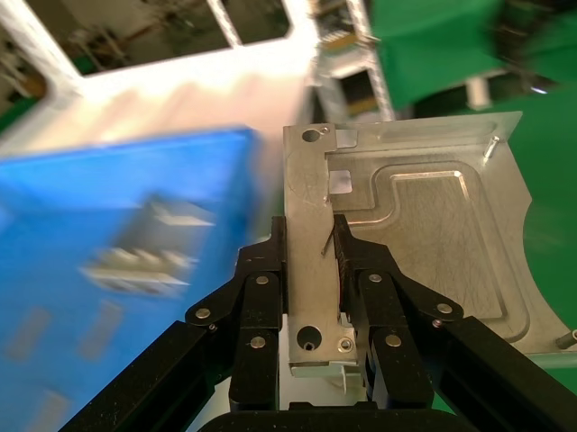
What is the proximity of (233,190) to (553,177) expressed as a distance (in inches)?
23.51

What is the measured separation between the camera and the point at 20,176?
47.5 centimetres

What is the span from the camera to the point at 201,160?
396 millimetres

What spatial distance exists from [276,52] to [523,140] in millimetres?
491

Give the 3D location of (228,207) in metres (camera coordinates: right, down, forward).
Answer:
(-0.046, -0.006, 0.298)

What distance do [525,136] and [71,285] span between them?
794 millimetres

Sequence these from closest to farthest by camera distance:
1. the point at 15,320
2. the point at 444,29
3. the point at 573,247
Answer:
1. the point at 15,320
2. the point at 573,247
3. the point at 444,29

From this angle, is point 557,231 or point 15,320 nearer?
point 15,320

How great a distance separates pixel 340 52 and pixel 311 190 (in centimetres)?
191.3

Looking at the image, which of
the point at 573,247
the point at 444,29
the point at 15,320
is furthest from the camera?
the point at 444,29

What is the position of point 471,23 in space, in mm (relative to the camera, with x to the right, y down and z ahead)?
(777, -816, 1672)

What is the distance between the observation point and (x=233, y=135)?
361 mm

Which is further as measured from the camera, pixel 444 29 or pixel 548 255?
pixel 444 29

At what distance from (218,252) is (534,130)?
28.70 inches

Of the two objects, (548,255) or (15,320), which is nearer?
(15,320)

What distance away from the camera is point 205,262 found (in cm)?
26.5

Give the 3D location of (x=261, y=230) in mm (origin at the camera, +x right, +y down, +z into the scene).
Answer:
(-24, 13, 352)

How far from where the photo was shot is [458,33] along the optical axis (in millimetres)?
1699

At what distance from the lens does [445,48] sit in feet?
5.706

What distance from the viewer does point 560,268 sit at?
0.540 meters

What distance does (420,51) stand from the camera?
1.765 meters

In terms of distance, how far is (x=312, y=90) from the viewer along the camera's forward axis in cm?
52.4

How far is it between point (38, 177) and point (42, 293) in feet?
0.501
